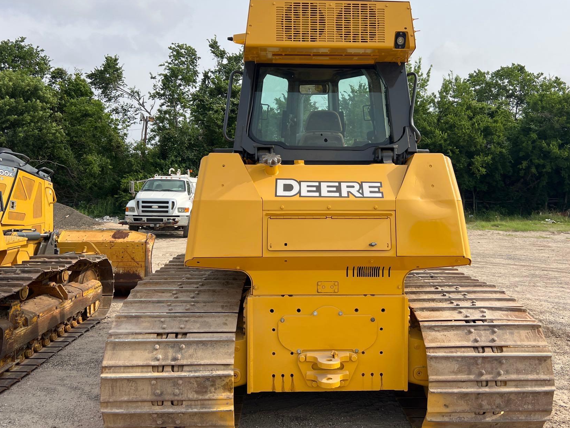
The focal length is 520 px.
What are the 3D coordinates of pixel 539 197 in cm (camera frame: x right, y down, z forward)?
(1415, -92, 2878)

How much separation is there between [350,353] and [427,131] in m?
26.8

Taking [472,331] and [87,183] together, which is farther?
[87,183]

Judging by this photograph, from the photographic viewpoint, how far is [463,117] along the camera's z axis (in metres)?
28.2

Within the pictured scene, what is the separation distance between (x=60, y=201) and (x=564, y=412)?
30.6m

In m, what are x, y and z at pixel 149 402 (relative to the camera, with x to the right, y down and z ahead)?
(-0.85, 1.18, 3.34)

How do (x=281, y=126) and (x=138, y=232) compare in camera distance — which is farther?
(x=138, y=232)

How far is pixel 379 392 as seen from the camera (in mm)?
4612

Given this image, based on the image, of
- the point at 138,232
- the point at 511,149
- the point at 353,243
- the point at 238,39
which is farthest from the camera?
the point at 511,149

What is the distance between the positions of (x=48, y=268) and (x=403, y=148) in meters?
3.93

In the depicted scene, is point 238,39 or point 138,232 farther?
point 138,232

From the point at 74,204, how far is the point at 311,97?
28.6 metres

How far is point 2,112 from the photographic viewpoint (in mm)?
27197

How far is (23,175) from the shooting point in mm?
6489

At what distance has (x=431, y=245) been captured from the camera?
11.2ft

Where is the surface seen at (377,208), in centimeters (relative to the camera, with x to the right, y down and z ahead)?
(61, -4, 342)

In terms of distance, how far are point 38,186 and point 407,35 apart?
5371 millimetres

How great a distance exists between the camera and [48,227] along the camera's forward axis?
7.60m

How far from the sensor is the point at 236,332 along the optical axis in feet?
12.2

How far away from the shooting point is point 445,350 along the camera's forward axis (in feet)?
11.0

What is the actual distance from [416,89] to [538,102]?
95.0ft

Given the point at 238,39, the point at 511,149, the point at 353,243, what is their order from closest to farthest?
the point at 353,243, the point at 238,39, the point at 511,149

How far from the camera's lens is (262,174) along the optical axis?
3649 millimetres
